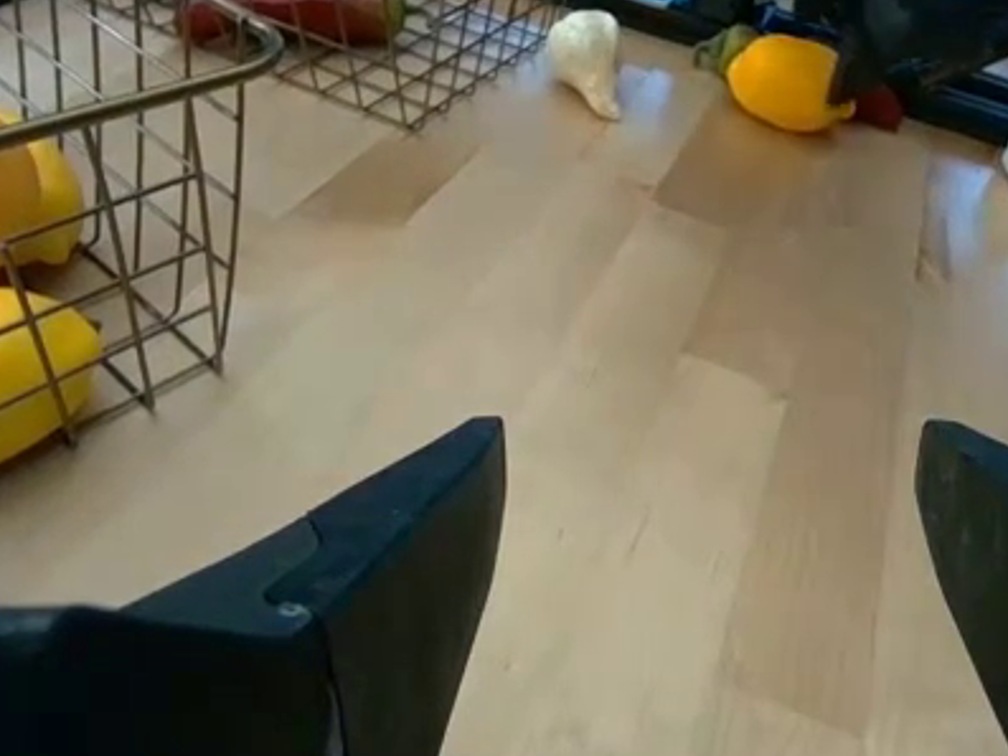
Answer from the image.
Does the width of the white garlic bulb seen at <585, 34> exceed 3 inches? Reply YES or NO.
NO

